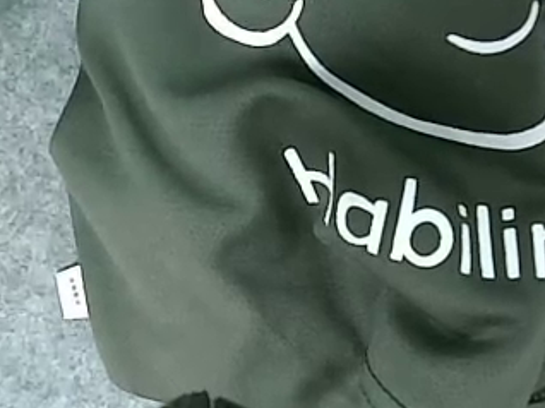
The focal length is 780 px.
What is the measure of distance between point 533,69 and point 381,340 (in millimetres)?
61

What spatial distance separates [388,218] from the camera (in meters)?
0.155

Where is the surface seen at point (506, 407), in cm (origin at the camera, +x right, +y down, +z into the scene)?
(4.9, 4.2, 16.1)

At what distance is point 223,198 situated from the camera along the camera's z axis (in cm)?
16.2

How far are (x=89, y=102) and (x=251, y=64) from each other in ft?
0.119

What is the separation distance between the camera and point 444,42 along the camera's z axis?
148 mm

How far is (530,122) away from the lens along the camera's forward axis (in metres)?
0.154

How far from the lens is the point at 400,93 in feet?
0.504

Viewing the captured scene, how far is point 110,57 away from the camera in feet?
0.527

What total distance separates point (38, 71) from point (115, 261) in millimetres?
46

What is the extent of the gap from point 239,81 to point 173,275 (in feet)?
0.143

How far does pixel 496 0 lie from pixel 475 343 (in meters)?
0.066

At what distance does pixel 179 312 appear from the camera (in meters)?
0.172

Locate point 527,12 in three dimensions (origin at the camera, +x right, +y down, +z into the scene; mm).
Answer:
(45, -34, 145)

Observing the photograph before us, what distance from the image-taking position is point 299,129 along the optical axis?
0.520ft

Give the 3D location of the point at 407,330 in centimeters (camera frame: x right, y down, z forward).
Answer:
(2.8, 2.6, 16.2)

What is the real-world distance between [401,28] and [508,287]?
5.4 cm

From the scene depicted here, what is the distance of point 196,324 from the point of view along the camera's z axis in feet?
0.563
